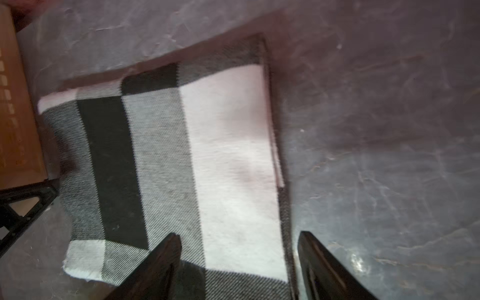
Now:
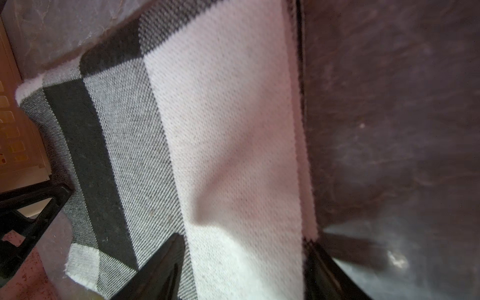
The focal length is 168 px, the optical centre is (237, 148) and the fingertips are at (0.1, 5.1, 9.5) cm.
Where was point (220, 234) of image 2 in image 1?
[224, 200]
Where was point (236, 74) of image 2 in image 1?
[238, 101]
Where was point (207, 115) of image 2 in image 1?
[219, 122]
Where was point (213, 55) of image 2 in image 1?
[227, 91]
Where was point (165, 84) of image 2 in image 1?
[193, 104]
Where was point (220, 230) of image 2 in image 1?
[223, 197]
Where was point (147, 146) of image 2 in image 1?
[172, 144]
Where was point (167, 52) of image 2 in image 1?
[197, 86]
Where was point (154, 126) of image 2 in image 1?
[179, 130]
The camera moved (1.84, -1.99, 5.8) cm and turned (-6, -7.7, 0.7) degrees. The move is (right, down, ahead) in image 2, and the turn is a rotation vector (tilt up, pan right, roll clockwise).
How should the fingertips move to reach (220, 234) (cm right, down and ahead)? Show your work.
Same point in image 1: (224, 200)
Lens distortion: small
With the camera's turn undone = (224, 200) rotated by (6, 7.7, -0.7) degrees = (247, 181)
Parallax in y = 181 - 234 = -53 px
Pixels from centre = 181 - 148 = 33 px
Depth = (focal length * move down - pixels from centre * move ahead) / parallax = (168 * (-1.99) - 33 * 5.8) / (-53) = (-334.32 - 191.4) / (-53) = -525.72 / (-53) = 9.9 cm
Right of the camera: about -1.0 cm
Down from the camera: about 4.7 cm
Offset = (right, down, depth) - fingertips = (-1.0, 4.7, 9.9) - (0.1, 5.1, 9.5) = (-1.1, -0.4, 0.4) cm
Between the fingers? yes
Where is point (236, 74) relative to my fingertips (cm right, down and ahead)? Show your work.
Same point in image 1: (238, 101)
Lens distortion: small, but non-square pixels can throw off triangulation
Estimated depth: about 7.8 cm
Right of the camera: about 0.0 cm
Down from the camera: about -3.2 cm
Offset = (right, down, depth) - fingertips = (0.0, -3.2, 7.8) - (0.1, 5.1, 9.5) = (-0.1, -8.3, -1.7) cm
Between the fingers? no
